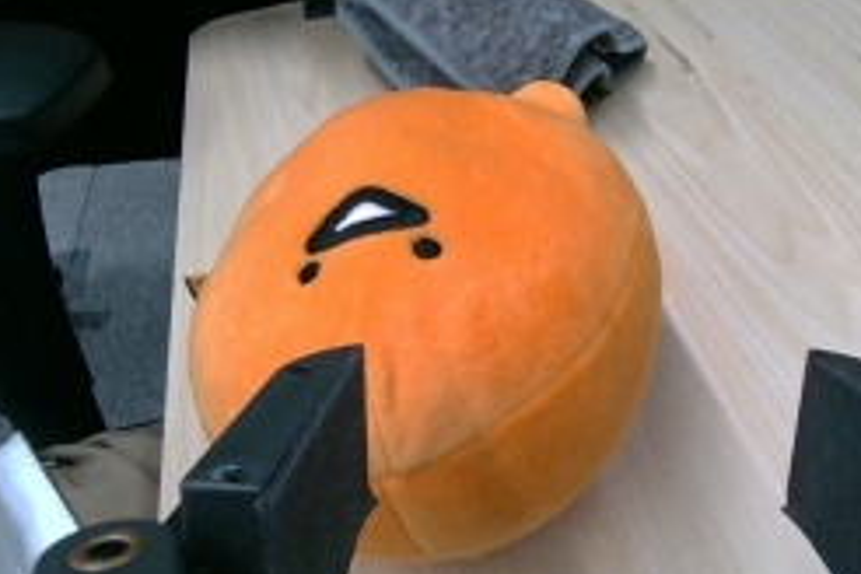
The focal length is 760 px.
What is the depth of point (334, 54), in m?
0.450
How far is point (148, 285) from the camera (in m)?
1.380
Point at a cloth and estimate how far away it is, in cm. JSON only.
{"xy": [463, 19], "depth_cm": 36.4}
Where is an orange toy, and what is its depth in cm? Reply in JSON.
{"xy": [442, 243], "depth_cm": 16.2}
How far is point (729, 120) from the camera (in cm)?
35.9
